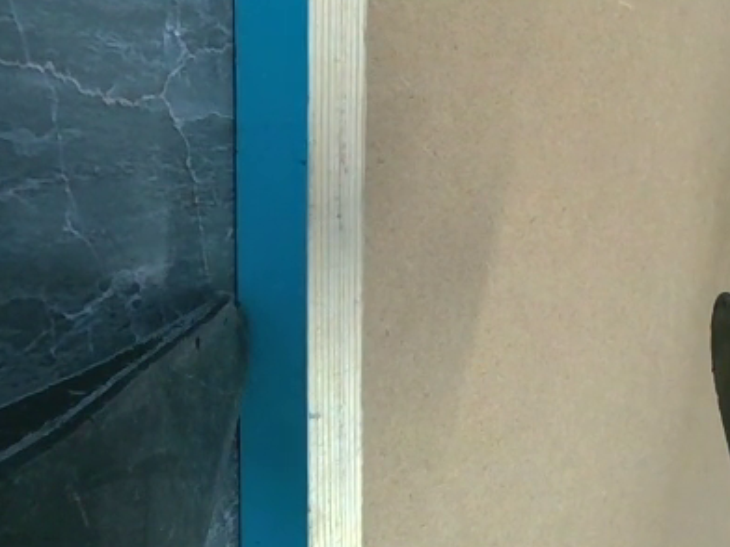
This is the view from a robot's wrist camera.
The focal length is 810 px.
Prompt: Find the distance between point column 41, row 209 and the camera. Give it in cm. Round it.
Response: 13

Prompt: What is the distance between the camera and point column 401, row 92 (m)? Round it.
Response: 0.17

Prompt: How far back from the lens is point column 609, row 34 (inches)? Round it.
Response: 9

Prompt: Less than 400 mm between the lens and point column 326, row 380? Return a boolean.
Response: True

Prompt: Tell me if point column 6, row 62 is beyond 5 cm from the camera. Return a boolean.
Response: True

